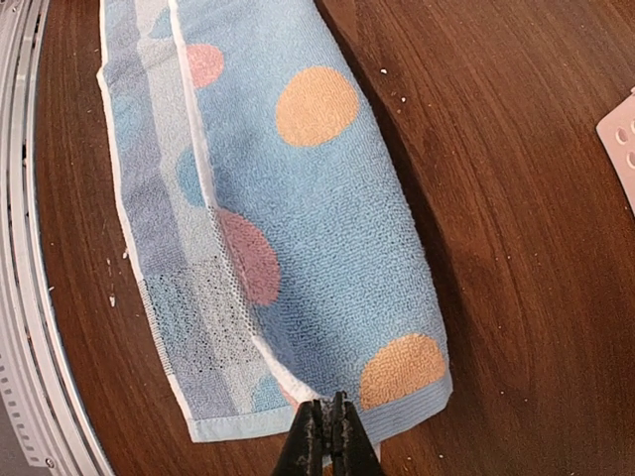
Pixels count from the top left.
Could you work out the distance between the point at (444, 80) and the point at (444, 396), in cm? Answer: About 16.7 cm apart.
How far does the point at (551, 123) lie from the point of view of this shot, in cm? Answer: Maybe 15.8 cm.
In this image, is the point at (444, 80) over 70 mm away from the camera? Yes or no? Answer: Yes
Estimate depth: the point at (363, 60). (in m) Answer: Close to 0.177 m.
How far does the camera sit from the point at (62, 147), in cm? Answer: 20.5 cm from the camera.
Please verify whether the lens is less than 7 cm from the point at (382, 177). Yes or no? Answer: No
